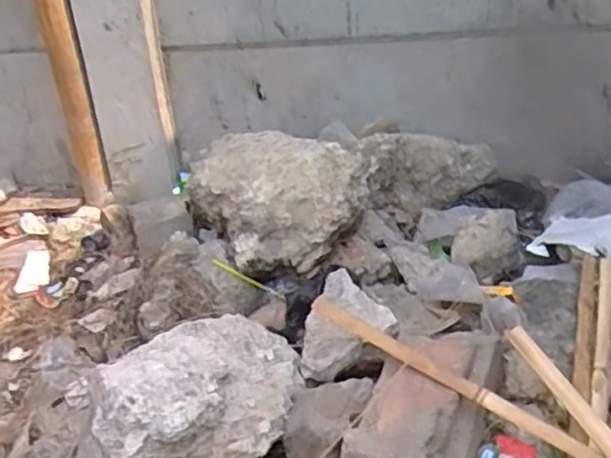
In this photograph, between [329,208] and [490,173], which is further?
[490,173]

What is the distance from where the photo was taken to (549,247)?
1336mm

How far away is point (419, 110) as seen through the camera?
1.515m

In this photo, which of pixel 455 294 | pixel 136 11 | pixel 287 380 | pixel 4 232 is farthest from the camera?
pixel 4 232

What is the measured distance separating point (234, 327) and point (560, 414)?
0.536 m

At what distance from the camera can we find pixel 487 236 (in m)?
1.305

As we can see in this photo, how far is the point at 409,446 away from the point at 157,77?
103.7cm

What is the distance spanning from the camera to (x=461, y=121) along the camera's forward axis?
1505 millimetres

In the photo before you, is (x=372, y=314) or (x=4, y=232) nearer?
(x=372, y=314)

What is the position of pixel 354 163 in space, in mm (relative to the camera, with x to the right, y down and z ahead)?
(97, -128, 1278)

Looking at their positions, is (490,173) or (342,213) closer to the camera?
(342,213)

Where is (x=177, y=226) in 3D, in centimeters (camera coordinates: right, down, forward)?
(-29.0, -0.5, 146.7)

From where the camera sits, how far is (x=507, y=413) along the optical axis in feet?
2.925

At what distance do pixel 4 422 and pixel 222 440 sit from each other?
430mm

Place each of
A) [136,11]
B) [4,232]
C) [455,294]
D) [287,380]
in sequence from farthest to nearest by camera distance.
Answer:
[4,232], [136,11], [455,294], [287,380]

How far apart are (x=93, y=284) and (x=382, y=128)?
74.7 cm

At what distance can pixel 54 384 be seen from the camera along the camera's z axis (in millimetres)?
1146

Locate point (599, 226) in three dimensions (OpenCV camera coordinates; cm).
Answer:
(59.6, -0.6, 131.6)

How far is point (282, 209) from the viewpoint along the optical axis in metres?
1.219

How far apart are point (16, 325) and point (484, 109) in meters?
1.113

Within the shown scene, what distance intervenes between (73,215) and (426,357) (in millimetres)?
1051

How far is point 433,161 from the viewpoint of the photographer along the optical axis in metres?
1.522

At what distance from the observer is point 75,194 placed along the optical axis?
1.669 meters
